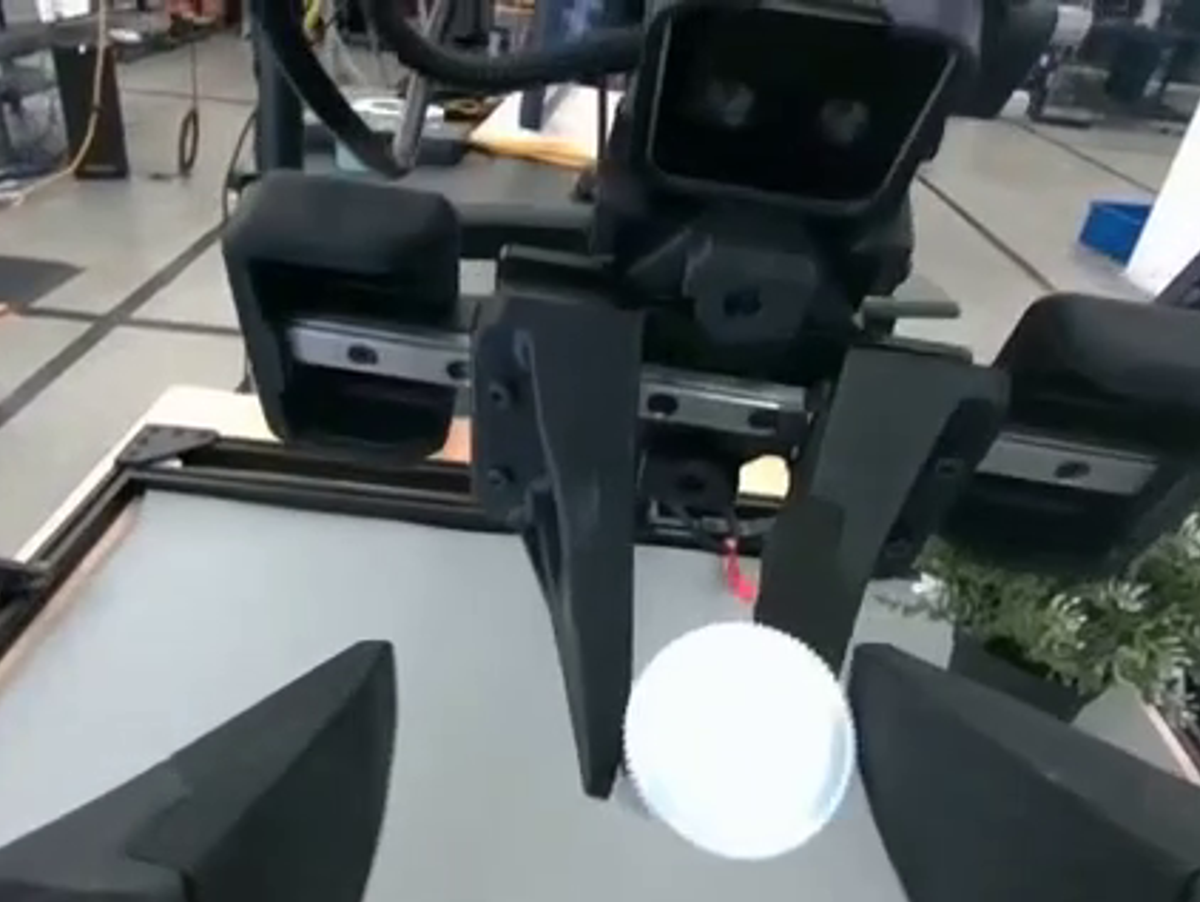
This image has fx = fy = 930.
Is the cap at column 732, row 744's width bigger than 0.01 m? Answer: Yes.
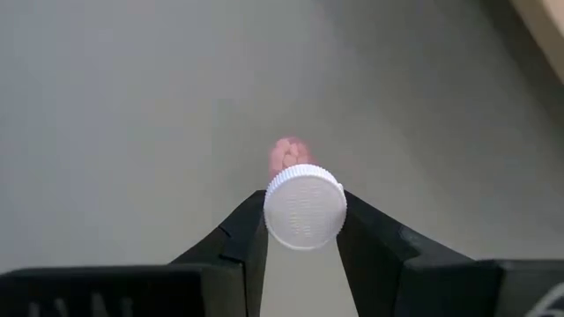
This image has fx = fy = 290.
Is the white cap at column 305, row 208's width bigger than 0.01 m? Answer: Yes.
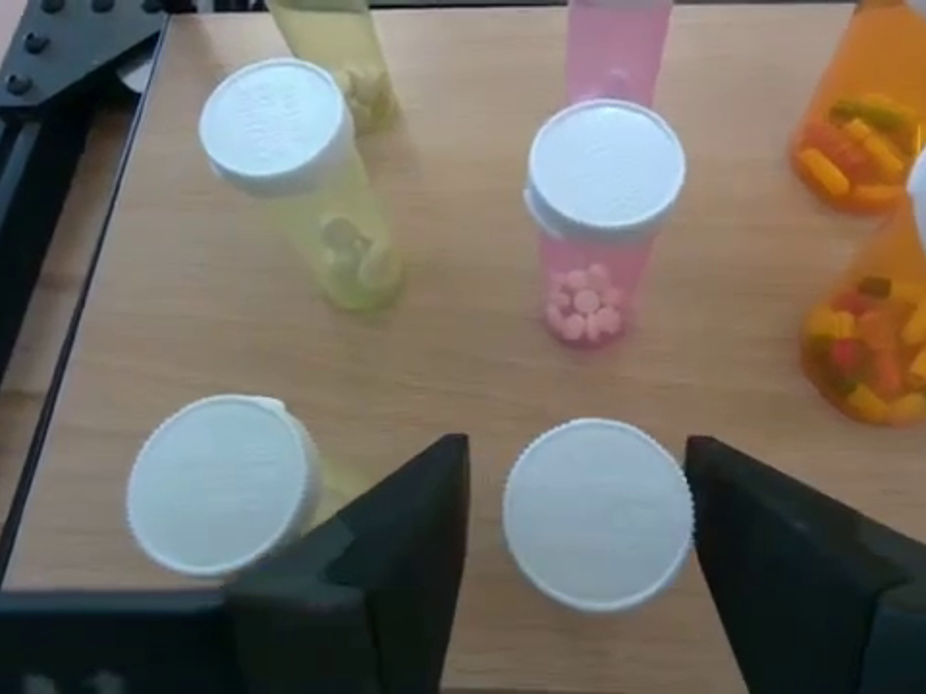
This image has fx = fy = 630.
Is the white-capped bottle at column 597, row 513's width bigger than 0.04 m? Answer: No.
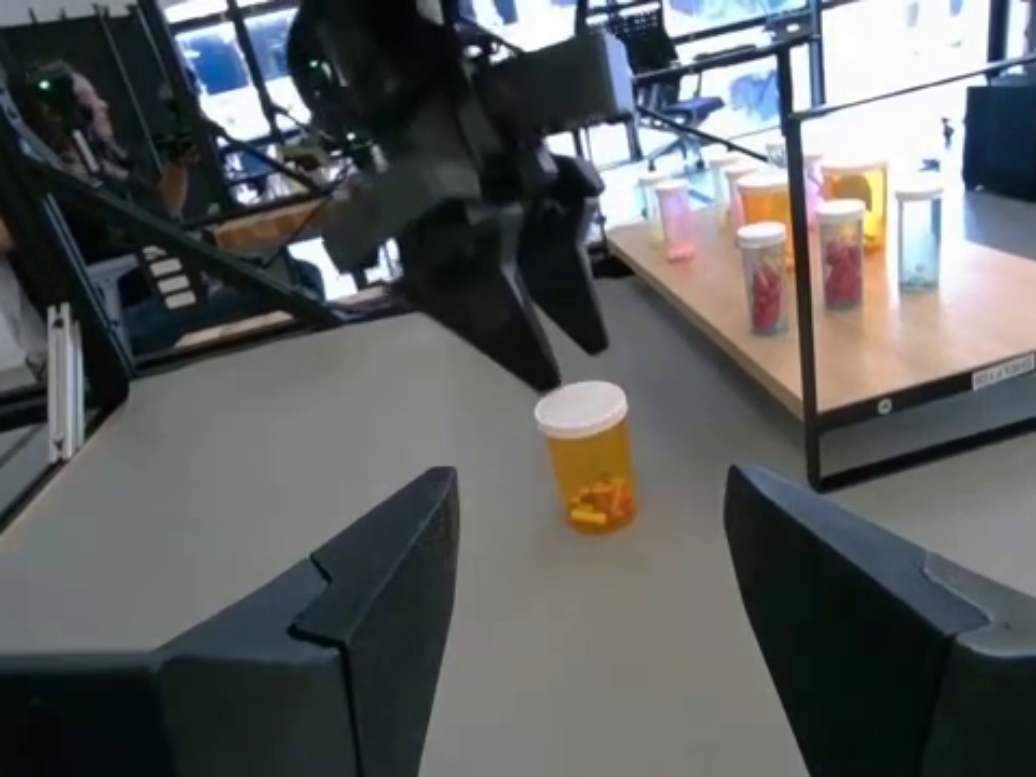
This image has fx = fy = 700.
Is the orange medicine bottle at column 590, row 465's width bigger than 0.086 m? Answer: No.
